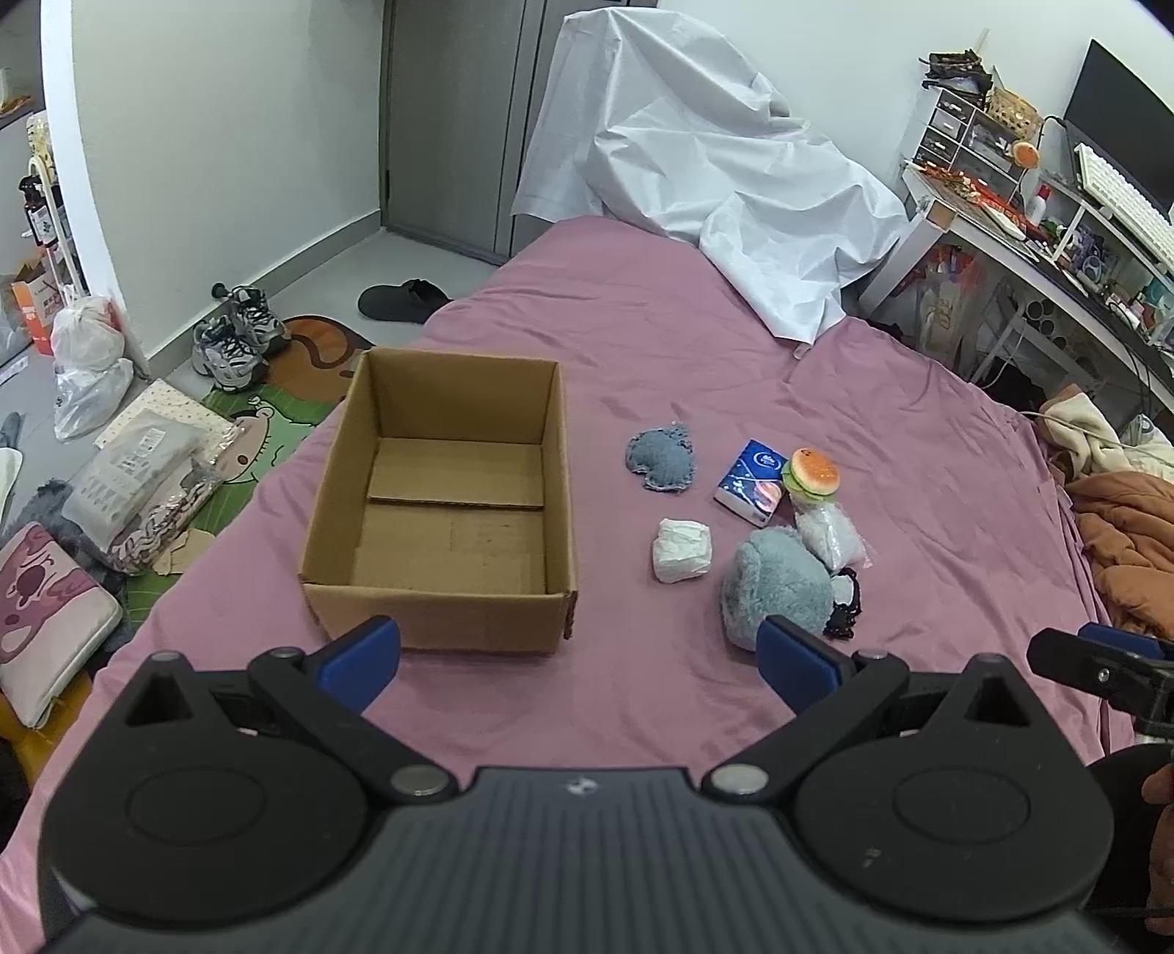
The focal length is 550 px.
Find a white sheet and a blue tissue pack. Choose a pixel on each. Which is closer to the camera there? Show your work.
White sheet: pixel (658, 130), depth: about 75.2 cm
Blue tissue pack: pixel (752, 485), depth: about 45.3 cm
Depths: 45.3 < 75.2
Closer: blue tissue pack
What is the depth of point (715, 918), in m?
0.039
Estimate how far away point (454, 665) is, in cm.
34.8
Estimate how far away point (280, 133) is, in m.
1.032
